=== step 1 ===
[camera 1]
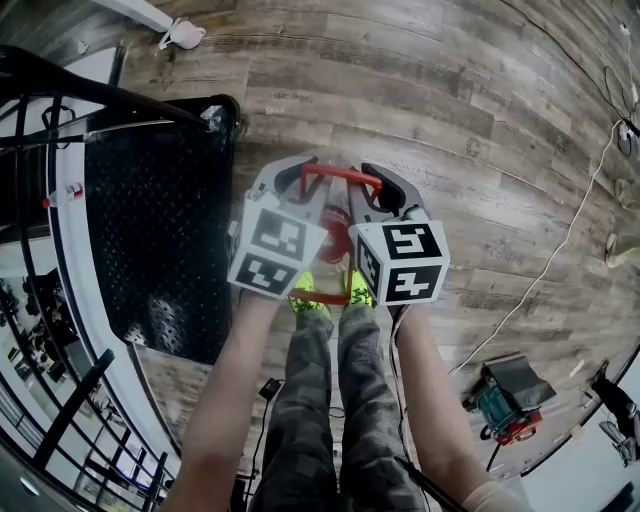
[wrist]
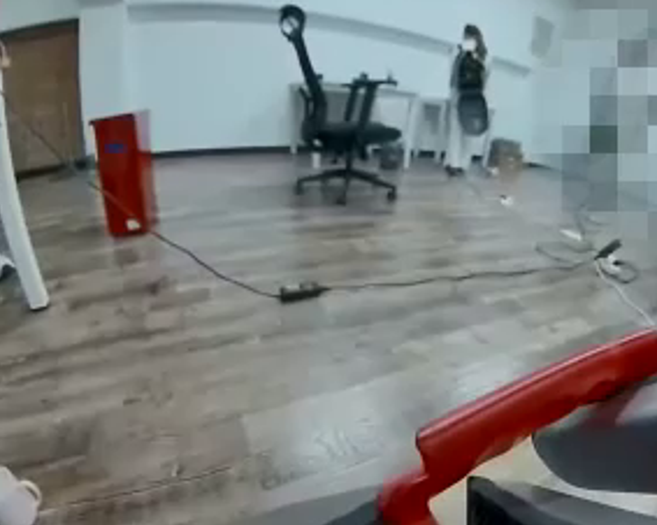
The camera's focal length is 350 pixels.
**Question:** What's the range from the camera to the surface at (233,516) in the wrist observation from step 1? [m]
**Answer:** Roughly 0.52 m from the viewpoint.

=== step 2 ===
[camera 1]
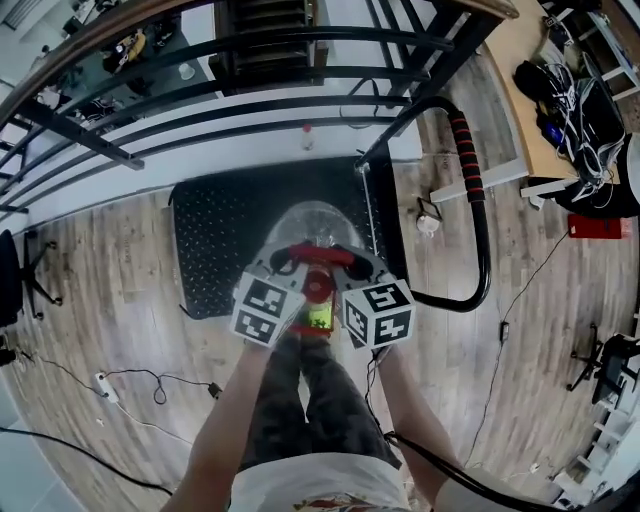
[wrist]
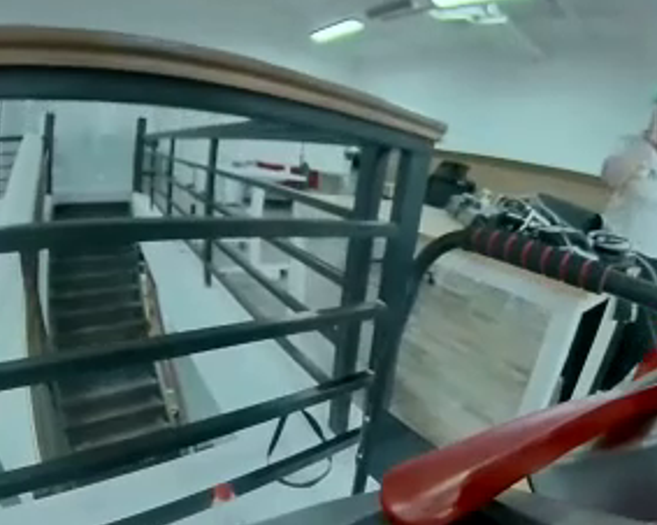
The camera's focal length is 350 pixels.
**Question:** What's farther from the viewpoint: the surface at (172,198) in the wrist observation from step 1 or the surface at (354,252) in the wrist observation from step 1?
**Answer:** The surface at (172,198) in the wrist observation from step 1 is deeper.

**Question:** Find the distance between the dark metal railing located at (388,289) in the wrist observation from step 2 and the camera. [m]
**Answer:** The dark metal railing located at (388,289) in the wrist observation from step 2 sits about 0.77 m away.

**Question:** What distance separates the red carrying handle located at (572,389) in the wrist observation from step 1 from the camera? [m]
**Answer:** 0.08 m or so.

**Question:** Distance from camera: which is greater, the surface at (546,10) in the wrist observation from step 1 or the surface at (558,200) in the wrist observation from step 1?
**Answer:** The surface at (546,10) in the wrist observation from step 1.

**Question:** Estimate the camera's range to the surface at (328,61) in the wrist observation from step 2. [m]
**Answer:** 6.44 m, roughly.

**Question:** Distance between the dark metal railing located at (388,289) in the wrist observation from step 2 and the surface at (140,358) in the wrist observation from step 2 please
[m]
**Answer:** Approximately 0.50 m.

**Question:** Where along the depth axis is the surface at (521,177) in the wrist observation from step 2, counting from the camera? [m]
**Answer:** Looks like 4.28 m.

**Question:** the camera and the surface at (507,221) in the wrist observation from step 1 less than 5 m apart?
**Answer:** Yes

